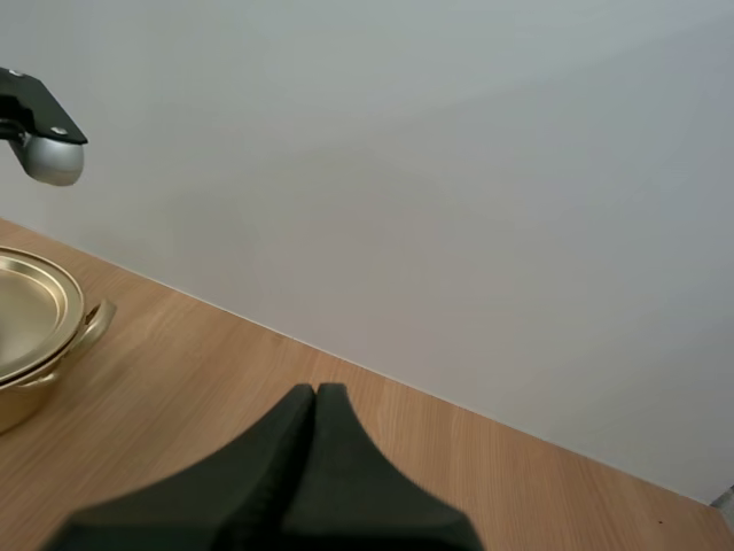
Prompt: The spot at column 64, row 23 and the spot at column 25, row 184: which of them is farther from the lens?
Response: the spot at column 25, row 184

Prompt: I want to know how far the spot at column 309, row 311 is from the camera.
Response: roughly 19.4 inches

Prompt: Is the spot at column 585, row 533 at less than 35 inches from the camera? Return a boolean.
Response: true

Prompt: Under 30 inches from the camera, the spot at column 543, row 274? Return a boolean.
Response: true

